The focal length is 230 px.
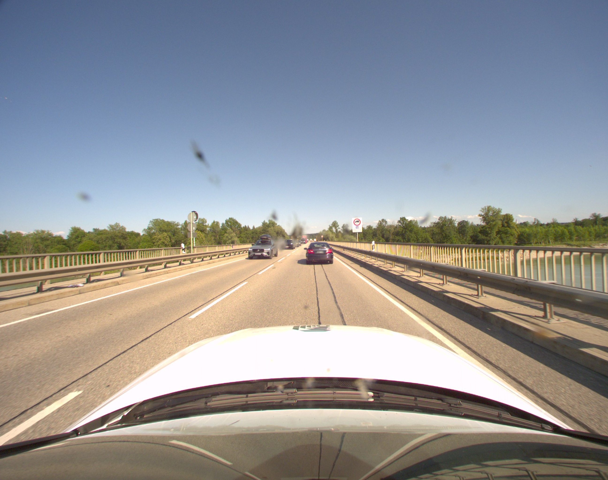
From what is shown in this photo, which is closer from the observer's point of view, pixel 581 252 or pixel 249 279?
pixel 581 252

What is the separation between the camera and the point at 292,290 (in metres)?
7.08

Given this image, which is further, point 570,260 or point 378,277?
point 378,277

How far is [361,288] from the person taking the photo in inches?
278

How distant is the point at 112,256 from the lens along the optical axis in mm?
9887

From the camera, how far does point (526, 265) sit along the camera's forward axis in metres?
5.18

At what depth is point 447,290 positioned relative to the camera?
5.78m

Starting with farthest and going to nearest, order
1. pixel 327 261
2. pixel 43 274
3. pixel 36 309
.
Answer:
1. pixel 327 261
2. pixel 43 274
3. pixel 36 309

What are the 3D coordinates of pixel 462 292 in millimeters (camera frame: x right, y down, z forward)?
(3748, 1290, 5521)

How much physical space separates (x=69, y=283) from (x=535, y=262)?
43.8 ft

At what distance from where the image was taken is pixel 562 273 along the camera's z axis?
4406 millimetres

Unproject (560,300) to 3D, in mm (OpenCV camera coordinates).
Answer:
(3437, 829, 3101)

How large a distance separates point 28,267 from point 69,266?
1195 millimetres

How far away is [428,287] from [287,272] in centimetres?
637

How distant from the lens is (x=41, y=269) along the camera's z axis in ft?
23.8

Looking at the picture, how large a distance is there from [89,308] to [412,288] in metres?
8.42

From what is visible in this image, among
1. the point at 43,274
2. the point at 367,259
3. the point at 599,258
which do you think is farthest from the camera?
the point at 367,259

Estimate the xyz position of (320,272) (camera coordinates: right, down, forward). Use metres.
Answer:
(0.56, 1.58, 10.79)

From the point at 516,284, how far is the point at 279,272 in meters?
8.77

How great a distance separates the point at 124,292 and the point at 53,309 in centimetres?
174

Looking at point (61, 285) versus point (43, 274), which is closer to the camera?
point (43, 274)

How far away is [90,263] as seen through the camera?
8806mm

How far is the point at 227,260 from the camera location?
17865mm
